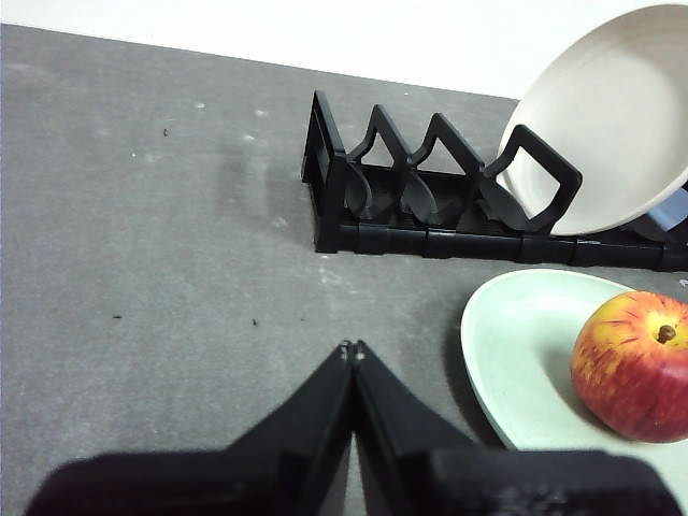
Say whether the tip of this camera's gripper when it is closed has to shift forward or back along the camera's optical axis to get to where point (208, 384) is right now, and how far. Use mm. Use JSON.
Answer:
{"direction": "forward", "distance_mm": 108}

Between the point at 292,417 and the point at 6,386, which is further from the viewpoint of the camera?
the point at 6,386

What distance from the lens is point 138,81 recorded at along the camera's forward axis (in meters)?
0.534

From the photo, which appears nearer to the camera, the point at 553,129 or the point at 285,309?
the point at 285,309

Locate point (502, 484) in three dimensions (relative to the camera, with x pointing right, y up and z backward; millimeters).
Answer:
(16, -24, -52)

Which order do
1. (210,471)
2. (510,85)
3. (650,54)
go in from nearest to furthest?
1. (210,471)
2. (650,54)
3. (510,85)

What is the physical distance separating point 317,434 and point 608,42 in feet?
1.530

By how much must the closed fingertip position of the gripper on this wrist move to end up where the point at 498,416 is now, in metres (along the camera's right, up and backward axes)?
(0.070, -0.049, -0.102)

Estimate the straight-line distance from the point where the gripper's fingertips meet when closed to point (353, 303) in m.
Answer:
0.179

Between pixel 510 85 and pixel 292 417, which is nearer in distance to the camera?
pixel 292 417

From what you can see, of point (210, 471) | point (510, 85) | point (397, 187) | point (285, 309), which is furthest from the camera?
point (510, 85)

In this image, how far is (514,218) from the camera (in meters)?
0.404

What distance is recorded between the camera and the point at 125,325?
0.259 meters

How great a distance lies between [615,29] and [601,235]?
0.178m

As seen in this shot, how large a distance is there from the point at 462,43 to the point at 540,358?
58.0 centimetres

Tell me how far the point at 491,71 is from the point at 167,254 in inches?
25.18

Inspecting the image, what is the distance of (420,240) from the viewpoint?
36.8 centimetres

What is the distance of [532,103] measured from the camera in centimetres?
46.5

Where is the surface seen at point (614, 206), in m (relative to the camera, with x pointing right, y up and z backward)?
(0.199, 0.039, -0.372)

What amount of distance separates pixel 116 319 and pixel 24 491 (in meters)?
0.095

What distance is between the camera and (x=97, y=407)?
0.220m

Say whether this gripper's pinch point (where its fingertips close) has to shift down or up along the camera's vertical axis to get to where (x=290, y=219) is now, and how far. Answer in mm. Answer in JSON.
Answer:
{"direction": "up", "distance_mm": 57}

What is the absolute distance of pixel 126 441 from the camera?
210 mm

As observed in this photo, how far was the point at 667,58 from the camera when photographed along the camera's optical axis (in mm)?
384

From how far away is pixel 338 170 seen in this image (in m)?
0.326

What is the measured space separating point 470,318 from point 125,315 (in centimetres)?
19.4

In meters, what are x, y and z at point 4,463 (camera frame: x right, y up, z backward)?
(-0.137, -0.081, -0.192)
